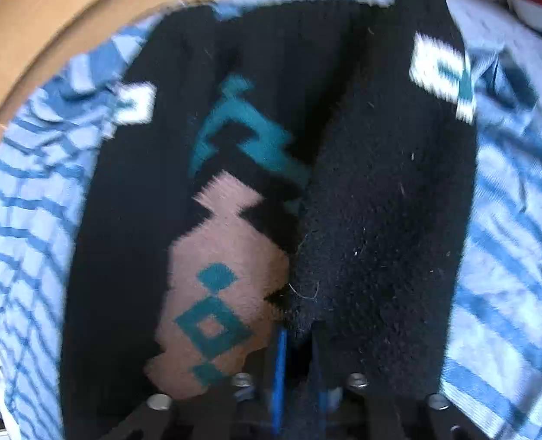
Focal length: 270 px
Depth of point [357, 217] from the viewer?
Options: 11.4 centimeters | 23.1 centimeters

11.4 centimeters

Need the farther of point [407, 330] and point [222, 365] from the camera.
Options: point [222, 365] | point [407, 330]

point [222, 365]

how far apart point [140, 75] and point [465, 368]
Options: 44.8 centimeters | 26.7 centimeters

26.7 centimeters

